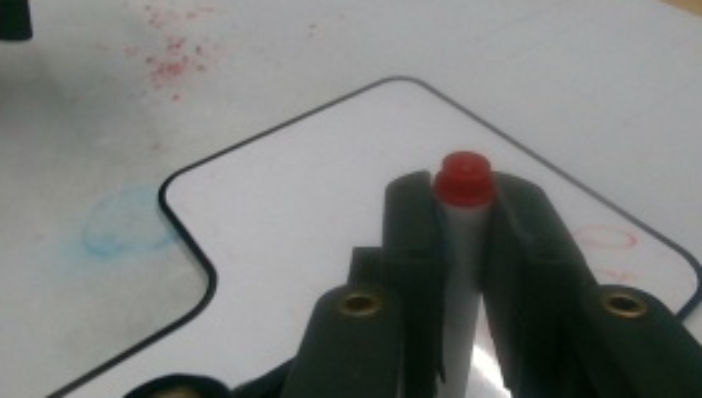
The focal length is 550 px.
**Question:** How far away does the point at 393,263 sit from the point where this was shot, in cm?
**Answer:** 7.6 cm

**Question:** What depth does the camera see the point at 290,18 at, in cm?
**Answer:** 39.5 cm

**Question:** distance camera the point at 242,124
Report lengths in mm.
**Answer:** 309 mm

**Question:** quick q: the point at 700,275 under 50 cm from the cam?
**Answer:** yep

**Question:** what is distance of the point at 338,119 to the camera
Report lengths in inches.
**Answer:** 11.9 in

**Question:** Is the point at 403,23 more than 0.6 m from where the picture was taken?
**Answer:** nope

